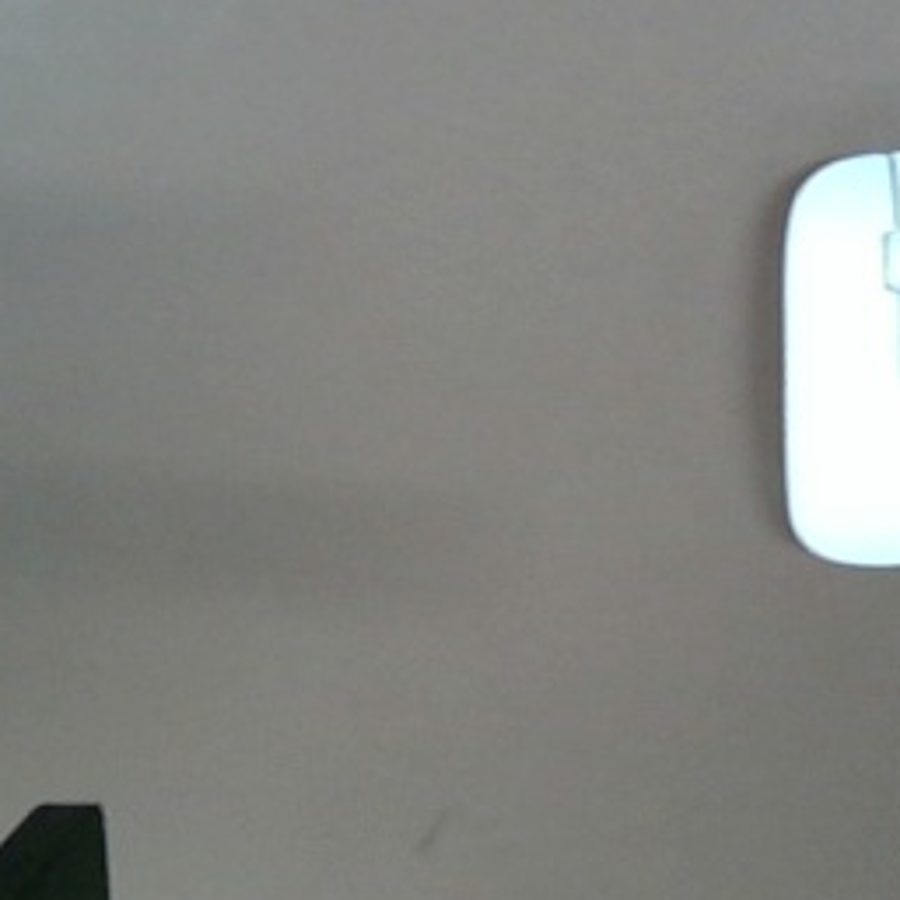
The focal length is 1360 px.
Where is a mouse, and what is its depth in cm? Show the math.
Location: (898, 236)
Opposite edges: (898, 152), (898, 565)
Span in the image = 565 − 152 = 413 px
Actual span ≈ 11.0 cm
Distance = focal length × actual span / span in the image = 1360 × 11.0 / 413 = 36.2 cm
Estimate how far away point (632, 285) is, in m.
0.370
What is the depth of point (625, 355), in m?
0.374
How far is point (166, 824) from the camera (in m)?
0.411
